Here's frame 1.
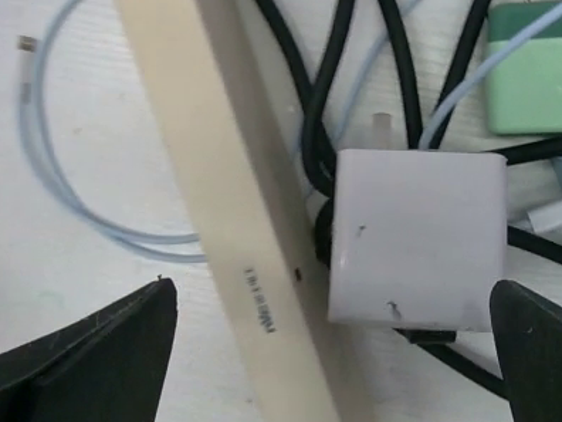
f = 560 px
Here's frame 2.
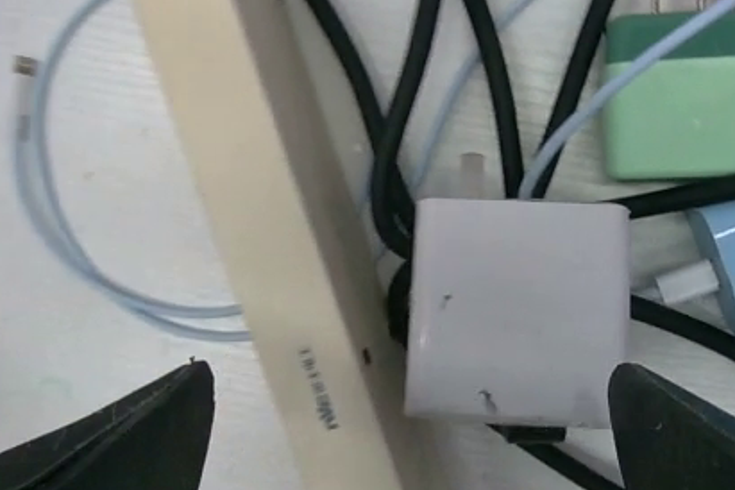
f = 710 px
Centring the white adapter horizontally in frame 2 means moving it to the left.
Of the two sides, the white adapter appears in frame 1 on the right.
